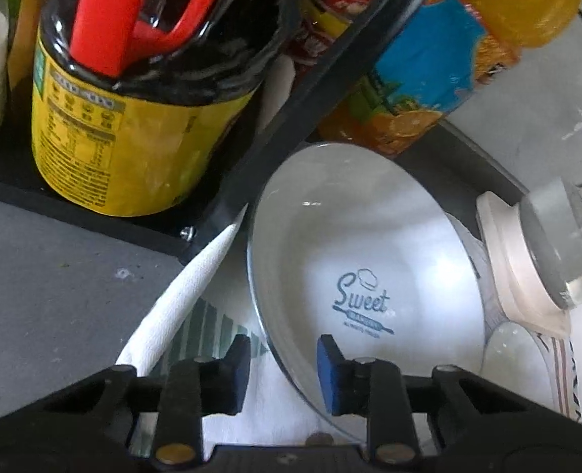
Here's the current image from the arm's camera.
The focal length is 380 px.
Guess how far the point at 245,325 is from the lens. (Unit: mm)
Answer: I'd estimate 208 mm.
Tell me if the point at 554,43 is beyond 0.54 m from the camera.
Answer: No.
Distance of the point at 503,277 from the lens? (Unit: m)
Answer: It's about 0.361 m away.
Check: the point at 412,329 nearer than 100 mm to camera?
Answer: No.
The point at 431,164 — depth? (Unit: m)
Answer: 0.389 m from the camera.
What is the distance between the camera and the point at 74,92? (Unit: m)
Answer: Depth: 0.107 m.
